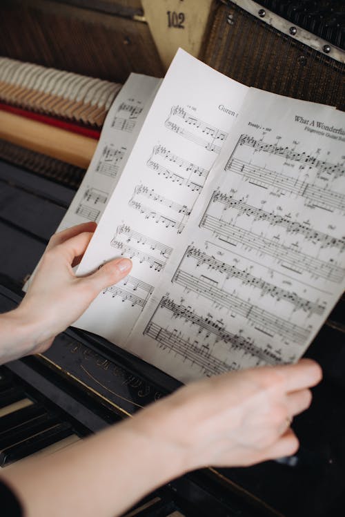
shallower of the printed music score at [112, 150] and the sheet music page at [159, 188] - the sheet music page
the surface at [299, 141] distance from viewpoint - 505 mm
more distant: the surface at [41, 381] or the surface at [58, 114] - the surface at [58, 114]
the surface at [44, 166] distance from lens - 708 mm
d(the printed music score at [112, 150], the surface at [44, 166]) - 131 mm
